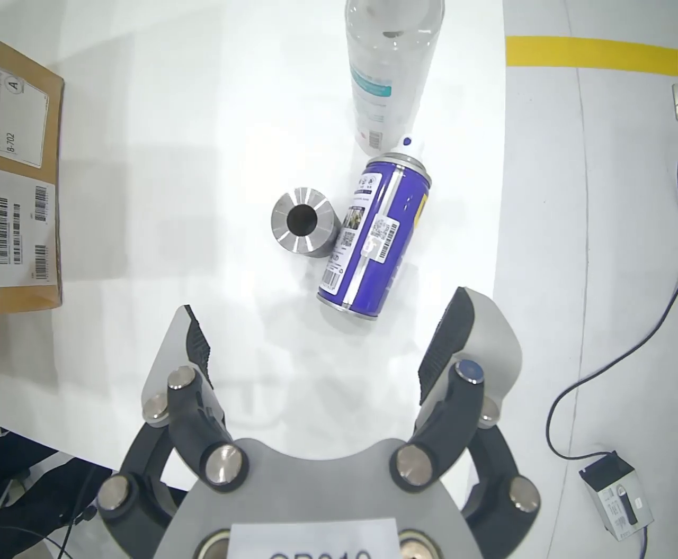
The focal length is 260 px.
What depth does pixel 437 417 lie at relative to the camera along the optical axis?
0.219 ft

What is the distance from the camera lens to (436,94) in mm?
184

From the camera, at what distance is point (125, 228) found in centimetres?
23.4

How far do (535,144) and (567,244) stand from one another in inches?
11.60

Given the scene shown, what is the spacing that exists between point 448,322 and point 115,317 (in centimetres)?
29.3

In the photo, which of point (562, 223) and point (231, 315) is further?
point (562, 223)

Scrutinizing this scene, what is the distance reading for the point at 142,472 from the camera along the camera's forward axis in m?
0.07

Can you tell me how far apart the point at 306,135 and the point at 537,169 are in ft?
2.57

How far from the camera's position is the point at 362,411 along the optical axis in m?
0.21

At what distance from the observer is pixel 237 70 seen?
0.21 m

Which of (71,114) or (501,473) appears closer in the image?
(501,473)

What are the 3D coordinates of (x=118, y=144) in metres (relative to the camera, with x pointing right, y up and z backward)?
(-0.201, 0.124, -0.229)

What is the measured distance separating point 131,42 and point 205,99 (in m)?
0.11

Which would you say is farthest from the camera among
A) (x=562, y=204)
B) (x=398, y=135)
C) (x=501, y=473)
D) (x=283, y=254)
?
(x=562, y=204)

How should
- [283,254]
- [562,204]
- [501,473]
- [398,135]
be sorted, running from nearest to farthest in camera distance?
1. [501,473]
2. [398,135]
3. [283,254]
4. [562,204]

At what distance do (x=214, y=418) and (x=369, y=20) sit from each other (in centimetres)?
14.6

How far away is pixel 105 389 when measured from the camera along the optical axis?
24.9cm

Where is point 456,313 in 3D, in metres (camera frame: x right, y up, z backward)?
(0.045, -0.014, -0.094)

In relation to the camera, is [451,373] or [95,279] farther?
[95,279]

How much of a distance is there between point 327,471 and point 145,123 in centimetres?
30.0

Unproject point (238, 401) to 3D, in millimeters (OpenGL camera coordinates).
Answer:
(-84, -111, -226)

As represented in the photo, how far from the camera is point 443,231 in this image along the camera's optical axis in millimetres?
190

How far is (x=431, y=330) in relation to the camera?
19.5 centimetres
